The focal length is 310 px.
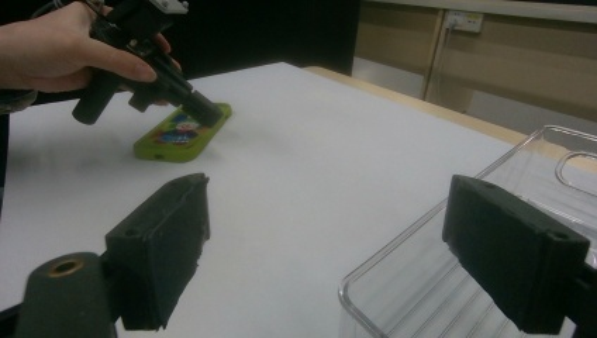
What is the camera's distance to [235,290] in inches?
8.24

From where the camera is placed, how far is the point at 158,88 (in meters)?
0.298

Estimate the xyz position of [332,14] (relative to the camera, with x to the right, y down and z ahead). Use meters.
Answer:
(0.154, -0.689, 1.359)

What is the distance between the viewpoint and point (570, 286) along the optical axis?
6.6 cm

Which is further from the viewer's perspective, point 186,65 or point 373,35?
point 373,35

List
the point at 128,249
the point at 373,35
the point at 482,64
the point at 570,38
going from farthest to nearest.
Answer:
the point at 373,35
the point at 482,64
the point at 570,38
the point at 128,249

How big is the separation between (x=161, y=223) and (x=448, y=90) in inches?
74.80

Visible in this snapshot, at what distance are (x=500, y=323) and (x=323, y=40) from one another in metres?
1.380

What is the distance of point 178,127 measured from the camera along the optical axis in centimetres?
39.3

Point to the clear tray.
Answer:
(421, 228)

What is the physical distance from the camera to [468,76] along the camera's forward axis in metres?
1.583

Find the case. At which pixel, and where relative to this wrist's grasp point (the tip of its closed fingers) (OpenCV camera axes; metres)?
[183,133], offset (-0.152, -0.051, 0.268)

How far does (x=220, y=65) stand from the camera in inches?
42.02

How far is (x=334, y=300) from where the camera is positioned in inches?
7.99

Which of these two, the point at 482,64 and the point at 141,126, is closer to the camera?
the point at 141,126

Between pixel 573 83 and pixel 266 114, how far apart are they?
1.473m

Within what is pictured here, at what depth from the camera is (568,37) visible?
122.8 cm

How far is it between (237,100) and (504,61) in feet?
4.821

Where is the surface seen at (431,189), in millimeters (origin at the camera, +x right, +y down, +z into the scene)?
(133, 20, 305)
